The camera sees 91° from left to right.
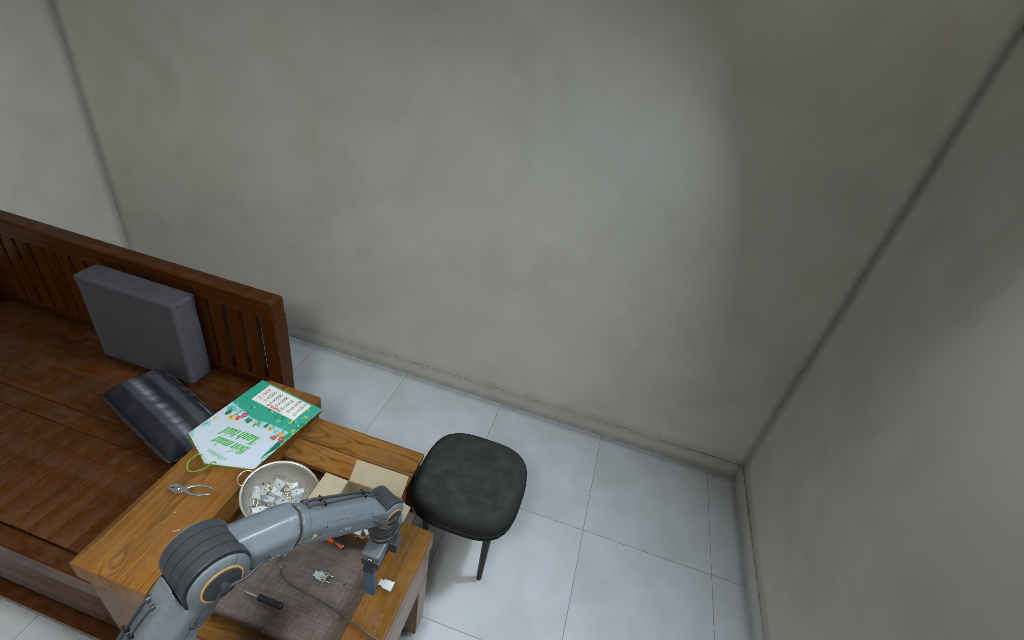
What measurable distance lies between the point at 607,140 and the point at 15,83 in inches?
103.94

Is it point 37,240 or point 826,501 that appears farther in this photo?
point 37,240

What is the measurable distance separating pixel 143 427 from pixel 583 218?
6.000ft

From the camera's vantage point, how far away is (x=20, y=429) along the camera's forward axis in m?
1.82

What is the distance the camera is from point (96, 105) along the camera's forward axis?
8.391 feet

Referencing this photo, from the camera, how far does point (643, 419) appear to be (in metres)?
2.64

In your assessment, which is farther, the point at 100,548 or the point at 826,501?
the point at 826,501

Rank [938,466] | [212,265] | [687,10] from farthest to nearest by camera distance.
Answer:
1. [212,265]
2. [687,10]
3. [938,466]

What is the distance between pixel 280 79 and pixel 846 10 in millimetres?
2139

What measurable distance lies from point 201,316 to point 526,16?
1.70 meters

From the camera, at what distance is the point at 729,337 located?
225.9 cm

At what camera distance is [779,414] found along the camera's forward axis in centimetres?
236.5

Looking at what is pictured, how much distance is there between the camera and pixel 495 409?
281.0 centimetres

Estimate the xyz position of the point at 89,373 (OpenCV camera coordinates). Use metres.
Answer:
(-1.722, 0.218, 2.072)

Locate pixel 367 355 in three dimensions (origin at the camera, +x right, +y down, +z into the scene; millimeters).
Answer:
(-837, 206, 2945)

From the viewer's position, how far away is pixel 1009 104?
144.2 cm

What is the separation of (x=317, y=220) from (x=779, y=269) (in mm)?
2132

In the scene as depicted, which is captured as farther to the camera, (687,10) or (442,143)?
(442,143)

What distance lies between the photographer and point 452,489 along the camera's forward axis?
181.3 centimetres

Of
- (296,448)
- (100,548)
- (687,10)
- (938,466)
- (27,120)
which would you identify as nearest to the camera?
(938,466)

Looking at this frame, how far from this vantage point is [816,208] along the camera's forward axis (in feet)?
6.19

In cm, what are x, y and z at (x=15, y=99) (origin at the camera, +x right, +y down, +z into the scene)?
(-224.3, -99.6, 229.7)

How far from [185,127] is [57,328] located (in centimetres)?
108.7
